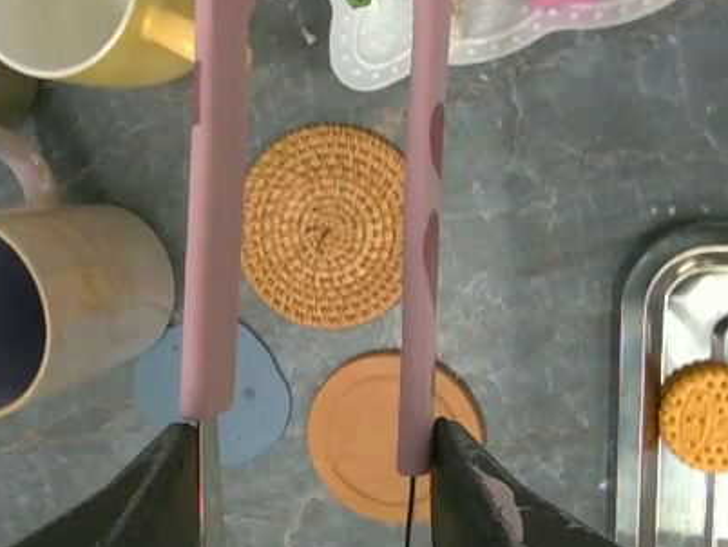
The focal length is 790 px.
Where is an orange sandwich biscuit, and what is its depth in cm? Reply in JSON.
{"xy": [716, 403], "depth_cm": 34.4}
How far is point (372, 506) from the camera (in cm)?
40.4
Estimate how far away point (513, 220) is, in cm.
36.4
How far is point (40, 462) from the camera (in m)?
0.464
